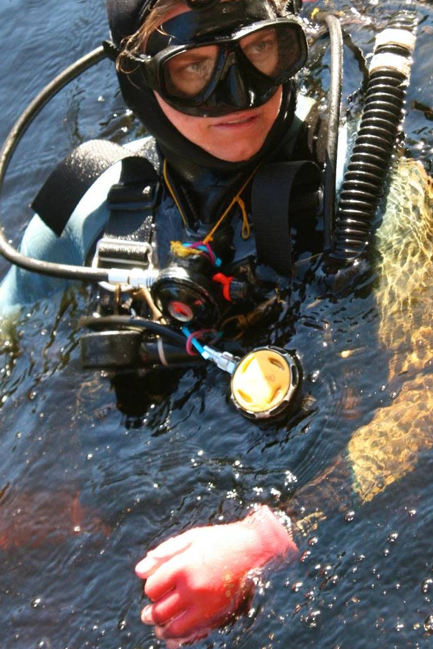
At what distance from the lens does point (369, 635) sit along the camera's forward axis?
9.12 feet

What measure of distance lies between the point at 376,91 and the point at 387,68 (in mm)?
112

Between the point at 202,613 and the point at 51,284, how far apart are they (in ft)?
5.72

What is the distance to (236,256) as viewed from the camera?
3441 mm

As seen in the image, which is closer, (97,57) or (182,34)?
(182,34)

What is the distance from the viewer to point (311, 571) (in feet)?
9.66

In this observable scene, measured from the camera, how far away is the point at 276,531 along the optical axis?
2.94 m

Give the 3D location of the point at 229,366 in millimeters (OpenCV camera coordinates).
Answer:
(39, 125, 3226)

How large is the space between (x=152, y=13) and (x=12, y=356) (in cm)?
157

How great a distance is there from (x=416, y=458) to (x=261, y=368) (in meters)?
0.51

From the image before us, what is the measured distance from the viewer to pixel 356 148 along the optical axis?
3.19 m

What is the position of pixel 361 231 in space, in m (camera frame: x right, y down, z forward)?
(0.43, -0.27, 3.17)

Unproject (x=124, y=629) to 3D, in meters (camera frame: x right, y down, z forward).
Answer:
(-0.25, 0.84, 3.04)

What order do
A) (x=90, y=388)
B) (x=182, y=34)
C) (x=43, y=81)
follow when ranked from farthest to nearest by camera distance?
1. (x=43, y=81)
2. (x=90, y=388)
3. (x=182, y=34)

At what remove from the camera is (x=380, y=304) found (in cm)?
330

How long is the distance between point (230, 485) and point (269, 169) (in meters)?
0.95

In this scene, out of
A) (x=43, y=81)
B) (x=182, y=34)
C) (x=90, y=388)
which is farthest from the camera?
(x=43, y=81)

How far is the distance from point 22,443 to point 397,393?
1.36 meters

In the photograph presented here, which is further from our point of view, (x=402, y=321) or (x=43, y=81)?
(x=43, y=81)

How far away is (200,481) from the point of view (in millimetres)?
3305

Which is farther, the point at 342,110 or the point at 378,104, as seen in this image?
the point at 342,110

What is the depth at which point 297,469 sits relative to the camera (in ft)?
10.4

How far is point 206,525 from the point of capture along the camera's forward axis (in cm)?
318
